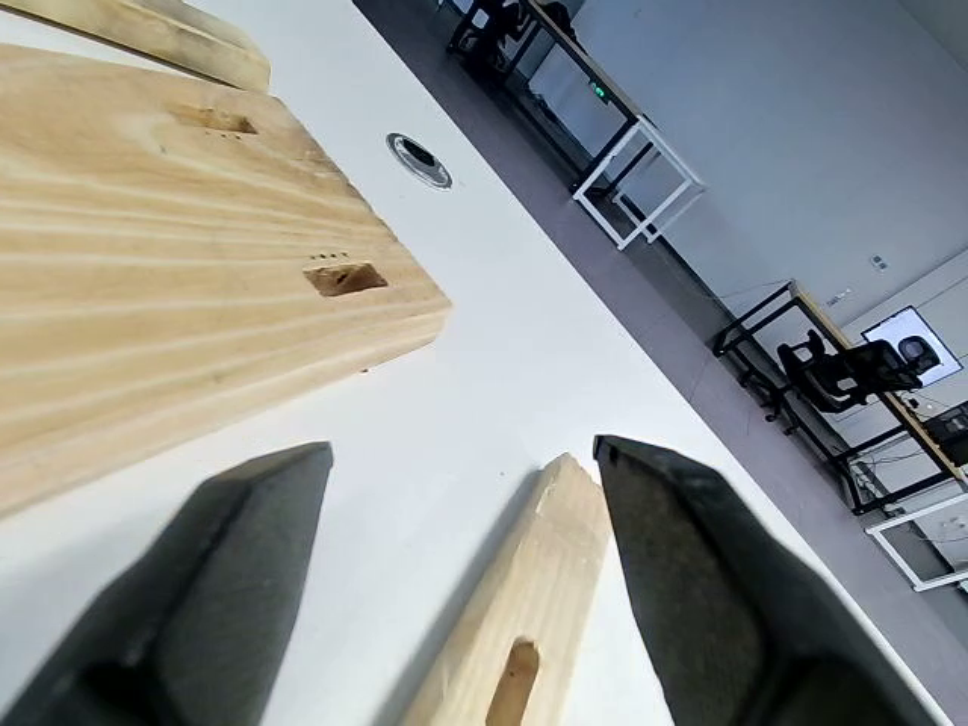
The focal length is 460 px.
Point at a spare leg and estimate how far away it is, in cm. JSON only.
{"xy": [505, 651], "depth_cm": 13.8}
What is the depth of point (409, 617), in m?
0.147
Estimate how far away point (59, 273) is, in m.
0.114
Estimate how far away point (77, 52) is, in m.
0.204
